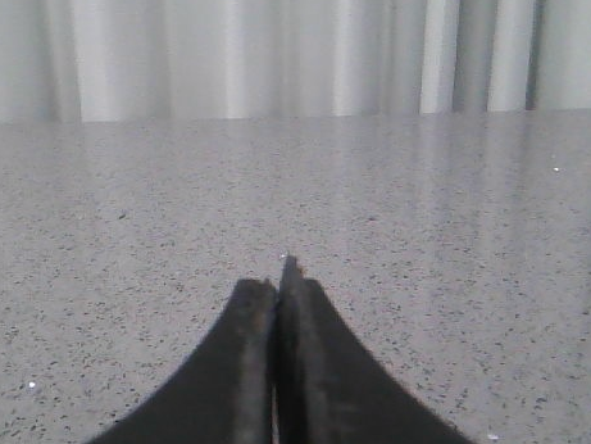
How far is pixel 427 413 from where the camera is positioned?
77mm

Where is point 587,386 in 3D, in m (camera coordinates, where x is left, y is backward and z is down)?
(-0.124, -0.277, 0.069)

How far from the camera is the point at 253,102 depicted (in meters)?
0.754

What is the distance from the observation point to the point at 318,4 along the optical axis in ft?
2.380

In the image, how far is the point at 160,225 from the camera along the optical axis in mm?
443

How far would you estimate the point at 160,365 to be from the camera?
0.953ft

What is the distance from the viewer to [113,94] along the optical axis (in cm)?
73.4

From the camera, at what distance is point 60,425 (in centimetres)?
25.6

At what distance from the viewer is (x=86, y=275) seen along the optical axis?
374mm

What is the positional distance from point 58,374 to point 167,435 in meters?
0.241

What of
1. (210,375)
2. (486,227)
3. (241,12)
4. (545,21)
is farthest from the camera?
(545,21)

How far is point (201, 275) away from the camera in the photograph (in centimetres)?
37.1

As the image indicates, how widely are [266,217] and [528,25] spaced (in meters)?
0.489

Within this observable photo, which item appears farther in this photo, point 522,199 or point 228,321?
point 522,199

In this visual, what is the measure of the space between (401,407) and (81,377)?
0.236m

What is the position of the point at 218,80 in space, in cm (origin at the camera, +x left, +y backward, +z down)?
(9.2, -74.4, -17.0)

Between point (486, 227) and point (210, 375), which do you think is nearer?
point (210, 375)

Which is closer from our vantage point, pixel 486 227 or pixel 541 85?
pixel 486 227

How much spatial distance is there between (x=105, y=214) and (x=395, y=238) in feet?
0.692

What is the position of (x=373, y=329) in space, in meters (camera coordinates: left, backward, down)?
(-0.039, -0.319, 0.053)

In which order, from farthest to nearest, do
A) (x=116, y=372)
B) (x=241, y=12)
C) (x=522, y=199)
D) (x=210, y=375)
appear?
1. (x=241, y=12)
2. (x=522, y=199)
3. (x=116, y=372)
4. (x=210, y=375)

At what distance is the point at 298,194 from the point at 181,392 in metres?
0.422

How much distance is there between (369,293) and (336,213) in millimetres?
120
